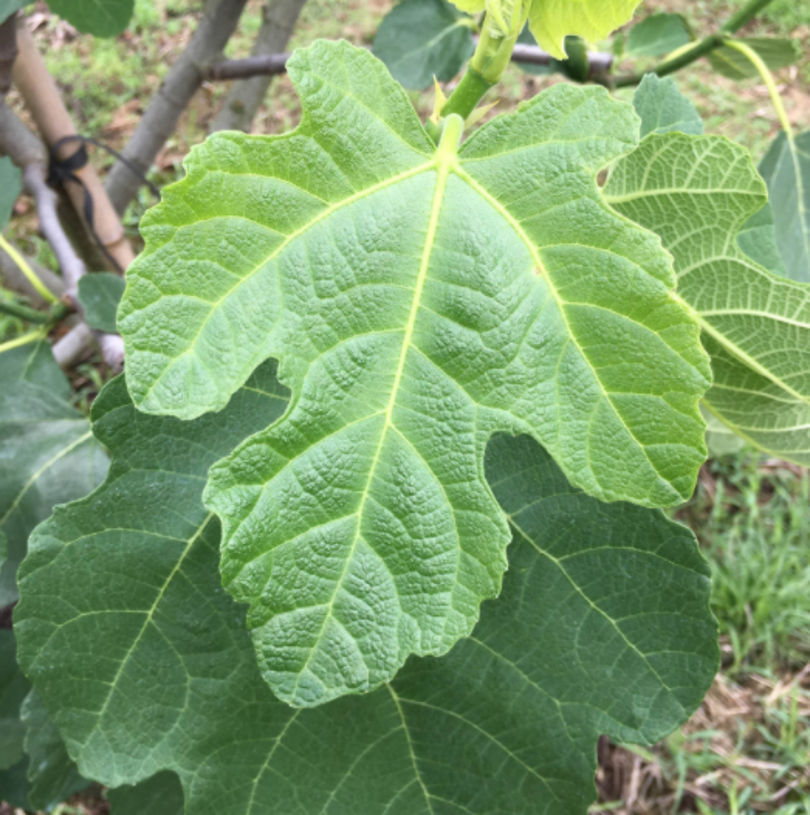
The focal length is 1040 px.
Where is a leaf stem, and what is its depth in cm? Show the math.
Pixel: (767, 81)
Edge pixels: (739, 41), (793, 135)
Span in pixels = √((793 − 739)² + (135 − 41)²) = 108 px
Real span ≈ 4.0 cm
Depth = focal length × real span ÷ span in pixels = 1040 × 4.0 ÷ 108 = 38.5 cm
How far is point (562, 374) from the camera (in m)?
0.267
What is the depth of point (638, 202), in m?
0.294
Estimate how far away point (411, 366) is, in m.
0.266
